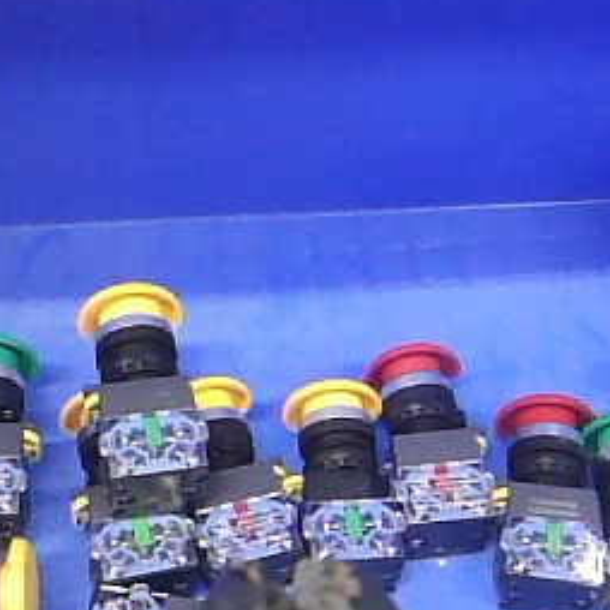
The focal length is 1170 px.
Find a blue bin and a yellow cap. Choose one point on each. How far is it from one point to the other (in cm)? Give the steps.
Blue bin: pixel (555, 116), depth: about 50.8 cm
Yellow cap: pixel (133, 296), depth: about 42.5 cm
Gap in the image plane: about 19.0 cm
Depth gap = 50.8 - 42.5 = 8.3 cm
Total distance = sqrt(gap in the image plane^2 + depth gap^2) = sqrt(19.0^2 + 8.3^2) = 20.7 cm
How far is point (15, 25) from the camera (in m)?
0.440
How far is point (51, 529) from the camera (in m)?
0.430
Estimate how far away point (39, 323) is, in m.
0.492
